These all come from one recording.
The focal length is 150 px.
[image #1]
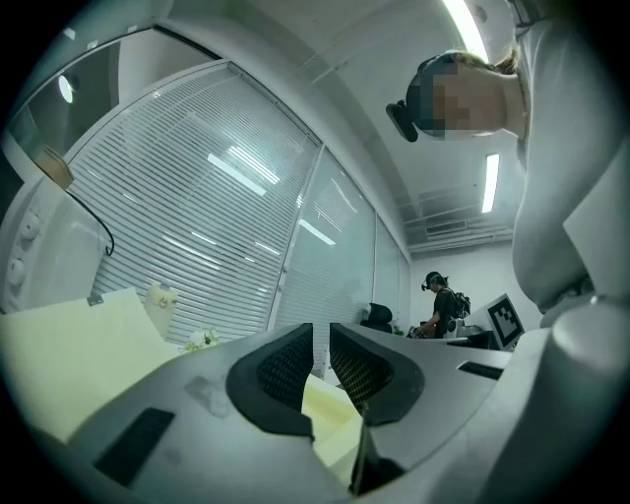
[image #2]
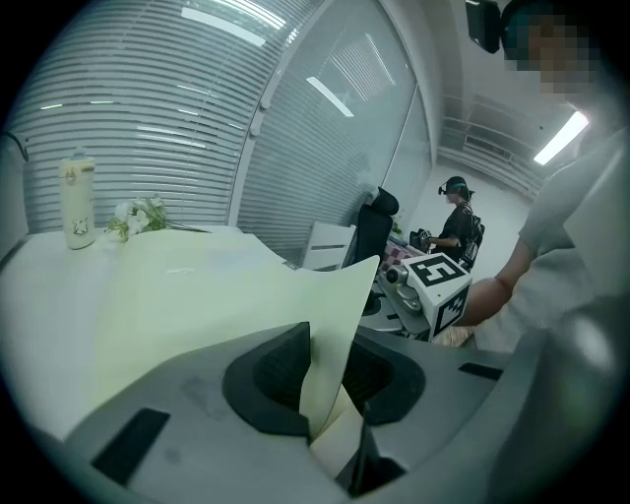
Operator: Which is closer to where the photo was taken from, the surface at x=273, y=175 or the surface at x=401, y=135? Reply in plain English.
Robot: The surface at x=273, y=175 is nearer.
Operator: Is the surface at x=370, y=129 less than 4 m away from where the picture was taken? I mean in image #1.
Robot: Yes
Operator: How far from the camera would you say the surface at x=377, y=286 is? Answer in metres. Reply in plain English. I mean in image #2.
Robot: 0.19 m from the camera.
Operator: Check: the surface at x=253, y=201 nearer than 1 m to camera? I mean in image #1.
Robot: Yes
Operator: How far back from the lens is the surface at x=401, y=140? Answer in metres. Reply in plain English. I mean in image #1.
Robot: I'd estimate 1.78 m.
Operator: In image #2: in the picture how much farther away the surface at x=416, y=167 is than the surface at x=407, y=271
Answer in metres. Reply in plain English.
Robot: I'd say 1.55 m.
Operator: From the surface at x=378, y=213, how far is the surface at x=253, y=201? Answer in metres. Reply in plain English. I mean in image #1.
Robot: Estimated: 1.79 m.
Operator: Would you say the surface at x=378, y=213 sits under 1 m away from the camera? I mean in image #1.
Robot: No
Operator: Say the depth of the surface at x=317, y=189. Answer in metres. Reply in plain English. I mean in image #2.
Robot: Close to 0.72 m.
